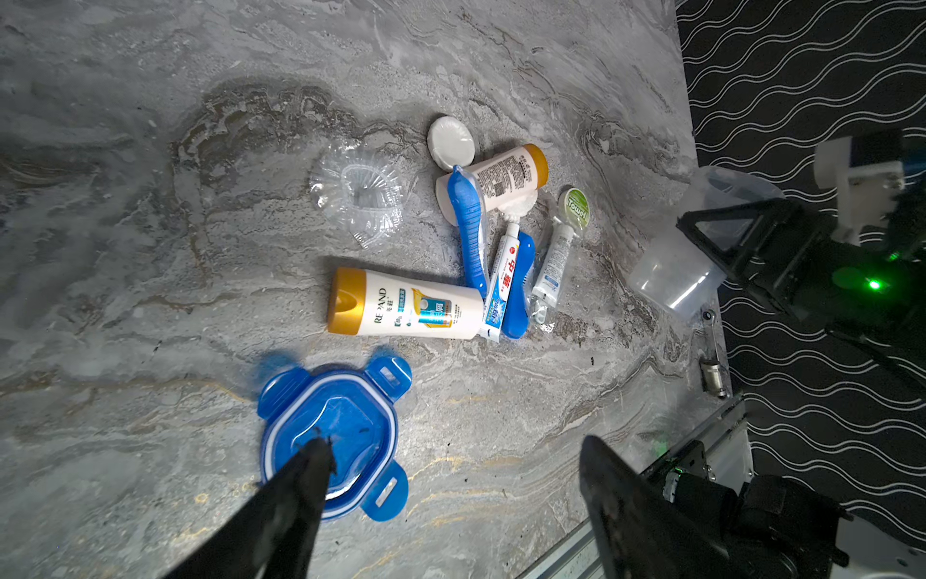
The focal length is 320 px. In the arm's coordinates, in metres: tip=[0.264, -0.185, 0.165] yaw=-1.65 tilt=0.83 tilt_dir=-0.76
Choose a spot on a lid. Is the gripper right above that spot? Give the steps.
Lid: at (335, 405)
Going straight down, the gripper lands at: (332, 383)
Gap right in the picture ≈ 0.004 m
Gap up in the picture ≈ -0.014 m
Picture right, in the arm's axes = (cos(yaw), sin(yaw)) = (cos(-1.65), sin(-1.65)) = (-0.079, -0.997)
Picture up, in the arm's axes = (-sin(yaw), cos(yaw)) = (0.997, -0.079)
Move = gap right × picture right + gap up × picture up = 0.004 × (-0.079, -0.997) + (-0.014) × (0.997, -0.079) = (-0.014, -0.003) m
Goal = tip + move = (0.264, -0.185) + (-0.014, -0.003) = (0.250, -0.188) m
Distance to move = √((-0.014)² + (-0.003)²) = 0.014 m
Lined up (within 0.02 m)? 0.014 < 0.02, so yes
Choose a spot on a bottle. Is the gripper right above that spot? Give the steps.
Bottle: at (377, 304)
Going straight down, the gripper lands at: (332, 383)
Gap right in the picture ≈ 0.023 m
Gap up in the picture ≈ 0.049 m
Picture right, in the arm's axes = (cos(yaw), sin(yaw)) = (cos(-1.65), sin(-1.65)) = (-0.079, -0.997)
Picture up, in the arm's axes = (-sin(yaw), cos(yaw)) = (0.997, -0.079)
Move = gap right × picture right + gap up × picture up = 0.023 × (-0.079, -0.997) + 0.049 × (0.997, -0.079) = (0.047, -0.027) m
Goal = tip + move = (0.264, -0.185) + (0.047, -0.027) = (0.311, -0.212) m
Distance to move = √(0.047² + (-0.027)²) = 0.054 m
Lined up (within 0.02 m)? 0.054 ≥ 0.02, so no
